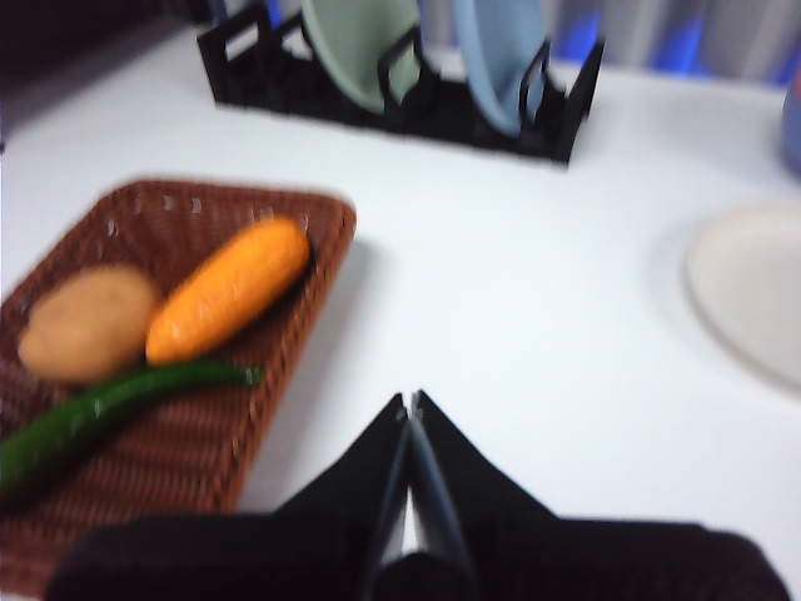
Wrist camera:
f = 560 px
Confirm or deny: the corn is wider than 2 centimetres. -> Yep
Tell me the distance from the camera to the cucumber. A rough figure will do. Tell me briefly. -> Somewhere near 30 centimetres.
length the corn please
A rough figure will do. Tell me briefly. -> Around 13 centimetres long.
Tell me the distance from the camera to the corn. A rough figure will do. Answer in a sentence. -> It's roughly 34 centimetres from the lens.
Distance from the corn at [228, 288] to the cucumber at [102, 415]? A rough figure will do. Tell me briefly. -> Looks like 10 centimetres.
